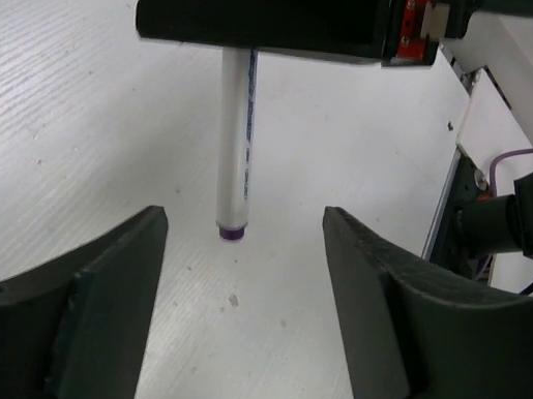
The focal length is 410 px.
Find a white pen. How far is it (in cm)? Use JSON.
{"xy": [239, 61], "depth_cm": 14.0}
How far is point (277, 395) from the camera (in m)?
0.274
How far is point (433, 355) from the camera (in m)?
0.057
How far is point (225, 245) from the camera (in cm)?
27.7
